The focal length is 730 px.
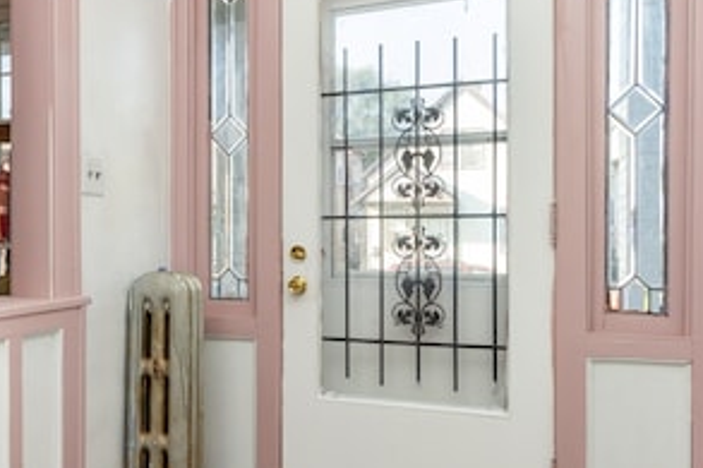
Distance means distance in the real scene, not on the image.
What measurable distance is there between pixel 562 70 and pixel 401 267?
0.81 meters

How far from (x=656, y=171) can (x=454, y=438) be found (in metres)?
1.05

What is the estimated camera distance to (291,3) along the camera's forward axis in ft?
8.77

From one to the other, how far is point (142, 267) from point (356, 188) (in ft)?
2.69

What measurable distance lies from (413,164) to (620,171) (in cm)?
64

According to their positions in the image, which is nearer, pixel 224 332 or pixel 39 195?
pixel 39 195

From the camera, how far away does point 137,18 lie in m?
2.54

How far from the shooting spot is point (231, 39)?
2794 millimetres

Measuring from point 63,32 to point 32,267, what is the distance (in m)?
0.72

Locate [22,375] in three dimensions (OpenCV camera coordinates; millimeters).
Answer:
(-902, 389, 1882)

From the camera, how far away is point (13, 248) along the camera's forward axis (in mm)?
2105

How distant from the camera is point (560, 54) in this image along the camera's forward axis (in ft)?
8.06

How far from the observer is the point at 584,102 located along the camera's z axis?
2.44 meters

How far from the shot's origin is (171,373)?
2.39 m

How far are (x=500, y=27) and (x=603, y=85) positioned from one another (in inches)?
14.9

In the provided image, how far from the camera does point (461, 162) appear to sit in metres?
2.58

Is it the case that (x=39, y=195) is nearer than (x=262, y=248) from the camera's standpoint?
Yes

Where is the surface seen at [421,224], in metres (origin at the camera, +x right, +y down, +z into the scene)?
(0.22, -0.03, 2.61)

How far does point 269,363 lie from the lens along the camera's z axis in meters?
2.68

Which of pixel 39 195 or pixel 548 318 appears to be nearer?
pixel 39 195

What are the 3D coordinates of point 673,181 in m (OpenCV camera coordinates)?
(0.95, -0.16, 2.42)
